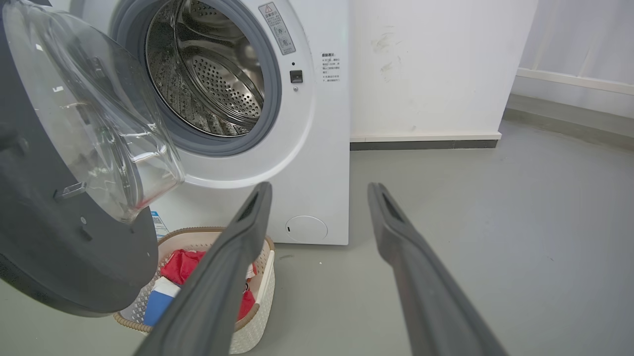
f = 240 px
In terms of distance to the camera, between the point at (558, 129) and the point at (548, 269) the larger belongs to the point at (558, 129).
Of the point at (344, 23) and the point at (127, 28), the one farther from the camera is the point at (127, 28).
In camera coordinates, the point at (303, 155) has a depth of 52.1 centimetres.
The distance separating the point at (344, 23) and the point at (127, 28) is roughly 39.5 centimetres.
